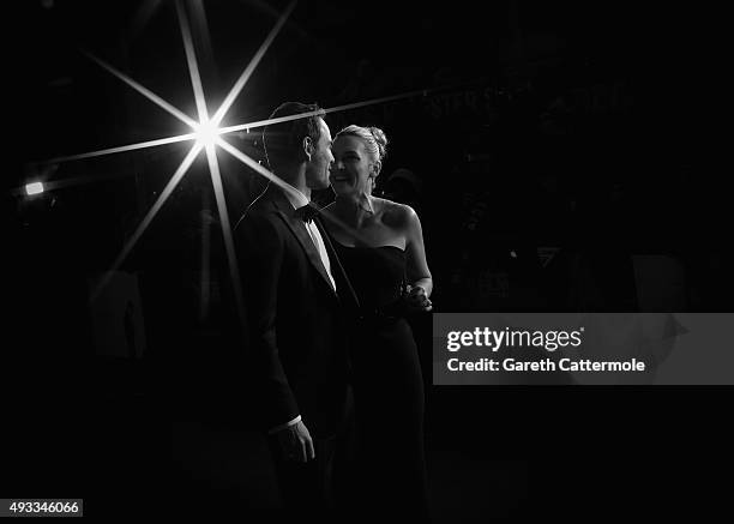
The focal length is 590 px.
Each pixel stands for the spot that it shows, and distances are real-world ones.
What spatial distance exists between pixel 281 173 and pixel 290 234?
0.19m

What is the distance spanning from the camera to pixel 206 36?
17.6 ft

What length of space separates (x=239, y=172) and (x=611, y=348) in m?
3.19

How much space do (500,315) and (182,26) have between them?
13.9ft

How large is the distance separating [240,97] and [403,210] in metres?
3.60

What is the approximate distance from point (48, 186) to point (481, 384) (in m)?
4.19

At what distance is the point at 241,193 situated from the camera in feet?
15.7

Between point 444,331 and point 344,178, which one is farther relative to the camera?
point 444,331

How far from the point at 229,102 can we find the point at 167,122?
3.38 feet

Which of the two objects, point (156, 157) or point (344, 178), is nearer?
point (344, 178)

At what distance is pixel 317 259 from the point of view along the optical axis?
1.69 m

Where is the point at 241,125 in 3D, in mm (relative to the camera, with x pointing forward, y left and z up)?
(4738, 1012, 1104)

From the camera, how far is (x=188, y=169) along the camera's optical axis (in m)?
5.21

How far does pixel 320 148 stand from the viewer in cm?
172

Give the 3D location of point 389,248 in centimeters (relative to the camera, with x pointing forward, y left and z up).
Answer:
(211, -8, 5)

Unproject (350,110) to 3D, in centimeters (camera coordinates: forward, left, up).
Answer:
(477, 13, 123)

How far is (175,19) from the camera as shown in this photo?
598 centimetres

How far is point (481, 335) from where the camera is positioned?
3449mm

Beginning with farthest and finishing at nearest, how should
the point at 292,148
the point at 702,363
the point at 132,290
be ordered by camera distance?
the point at 132,290 > the point at 702,363 > the point at 292,148

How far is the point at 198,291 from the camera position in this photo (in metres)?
4.56

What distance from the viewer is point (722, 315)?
11.6 ft

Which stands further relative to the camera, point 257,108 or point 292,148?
point 257,108

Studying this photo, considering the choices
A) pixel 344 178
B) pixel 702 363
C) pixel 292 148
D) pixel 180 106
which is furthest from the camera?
pixel 180 106
